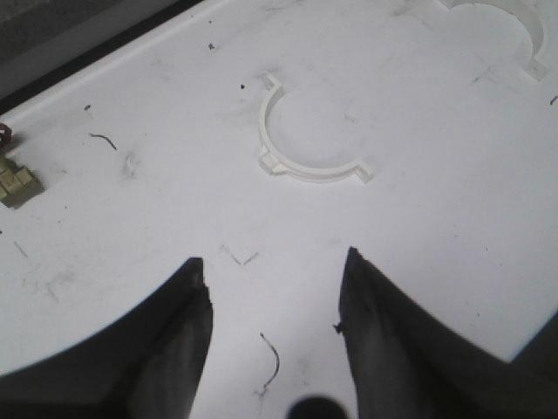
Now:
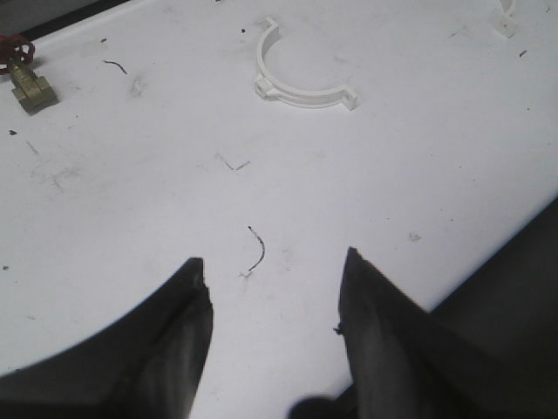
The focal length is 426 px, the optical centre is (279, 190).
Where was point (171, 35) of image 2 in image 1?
[162, 95]
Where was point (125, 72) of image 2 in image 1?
[115, 148]
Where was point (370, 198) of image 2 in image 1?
hidden
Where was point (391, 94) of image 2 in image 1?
[409, 161]
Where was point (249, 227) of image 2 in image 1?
[262, 335]
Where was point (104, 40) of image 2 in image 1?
[88, 107]
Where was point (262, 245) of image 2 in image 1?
[277, 356]
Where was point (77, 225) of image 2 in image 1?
hidden
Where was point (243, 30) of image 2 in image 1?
[242, 86]
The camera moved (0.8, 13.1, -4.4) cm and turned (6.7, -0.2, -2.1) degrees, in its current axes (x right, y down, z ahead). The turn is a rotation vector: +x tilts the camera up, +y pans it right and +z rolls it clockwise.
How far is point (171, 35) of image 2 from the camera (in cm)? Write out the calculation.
In image 1: (162, 95)
Lens distortion: small
With the camera's turn undone = (162, 95) rotated by (-6.7, 0.2, 2.1) degrees = (168, 142)
Disparity in y = 142 - 35 = 107 px
Pixels from centre = 142 - 190 = -48 px
Depth = (focal length * move down - pixels from centre * move ahead) / disparity = (426 * 13.1 - (-48) * (-4.4)) / 107 = (5580.6 - 211.2) / 107 = 5369.4 / 107 = 50.2 cm
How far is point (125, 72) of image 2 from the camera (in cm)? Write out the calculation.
In image 1: (115, 148)
Lens distortion: small
With the camera's turn undone = (115, 148) rotated by (-6.7, 0.2, 2.1) degrees = (118, 192)
Disparity in y = 192 - 72 = 120 px
Pixels from centre = 192 - 190 = 2 px
Depth = (focal length * move down - pixels from centre * move ahead) / disparity = (426 * 13.1 - 2 * (-4.4)) / 120 = (5580.6 - (-8.8)) / 120 = 5589.4 / 120 = 46.6 cm
